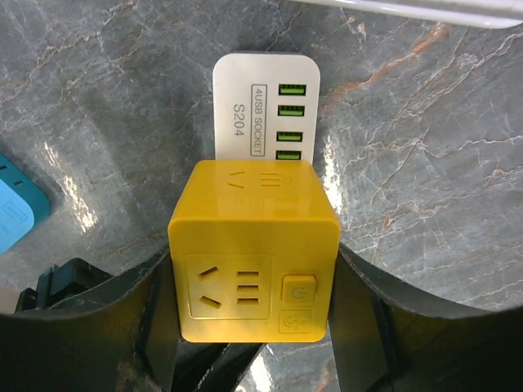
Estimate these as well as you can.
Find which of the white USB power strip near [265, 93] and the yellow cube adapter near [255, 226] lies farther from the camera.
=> The white USB power strip.
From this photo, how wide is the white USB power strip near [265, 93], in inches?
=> 1.9 inches.
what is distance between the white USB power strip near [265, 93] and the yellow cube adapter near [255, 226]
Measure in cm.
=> 7.0 centimeters.
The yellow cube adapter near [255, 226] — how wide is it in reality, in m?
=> 0.058 meters.
